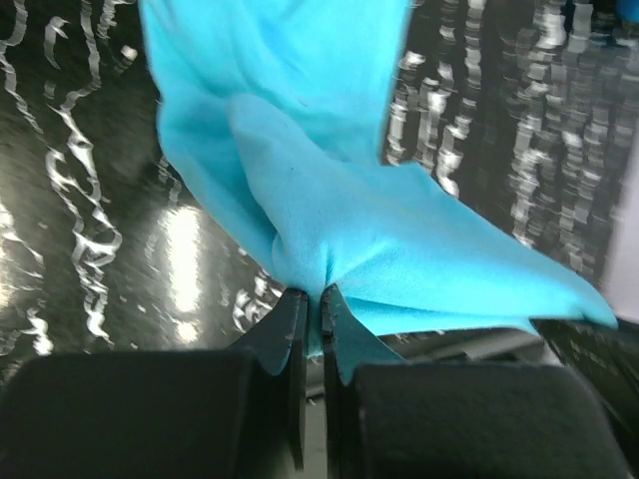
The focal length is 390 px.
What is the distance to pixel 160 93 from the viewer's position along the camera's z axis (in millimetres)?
260

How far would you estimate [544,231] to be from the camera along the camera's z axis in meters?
0.516

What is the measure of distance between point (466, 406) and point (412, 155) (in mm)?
367

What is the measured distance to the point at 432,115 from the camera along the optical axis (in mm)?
378

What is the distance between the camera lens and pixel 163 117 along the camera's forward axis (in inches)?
9.95

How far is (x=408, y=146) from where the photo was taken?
0.372 meters

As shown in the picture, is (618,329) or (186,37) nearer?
(618,329)

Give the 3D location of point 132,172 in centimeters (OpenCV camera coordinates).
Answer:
(-12.8, -4.8, 26.3)

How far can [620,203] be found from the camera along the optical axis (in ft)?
1.965

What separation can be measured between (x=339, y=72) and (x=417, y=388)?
1.026 feet

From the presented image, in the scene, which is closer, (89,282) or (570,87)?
(89,282)

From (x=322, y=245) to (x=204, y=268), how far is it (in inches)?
7.54

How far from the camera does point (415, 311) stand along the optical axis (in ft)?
0.545

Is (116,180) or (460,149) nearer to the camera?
(116,180)

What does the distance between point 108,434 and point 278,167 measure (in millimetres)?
155

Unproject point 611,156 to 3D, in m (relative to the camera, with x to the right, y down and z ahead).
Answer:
(0.419, -0.126, 0.555)

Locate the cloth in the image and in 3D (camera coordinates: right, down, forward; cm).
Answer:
(329, 200), at (0.4, -1.8, 16.0)

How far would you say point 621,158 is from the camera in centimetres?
57.0
